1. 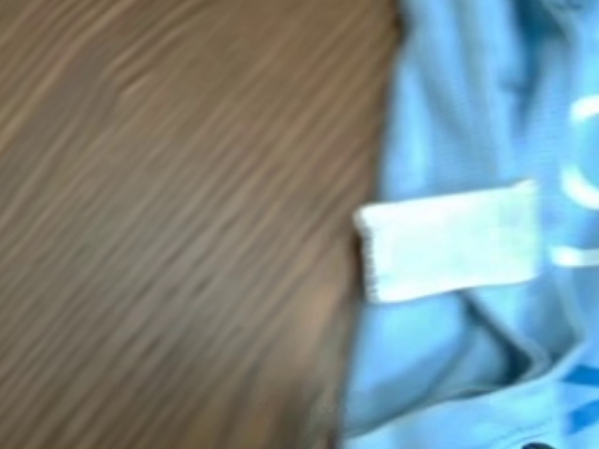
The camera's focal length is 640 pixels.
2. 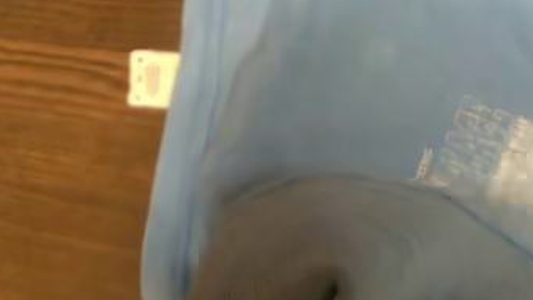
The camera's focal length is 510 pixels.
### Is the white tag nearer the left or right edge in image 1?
Right.

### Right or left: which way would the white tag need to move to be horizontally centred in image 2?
Right.

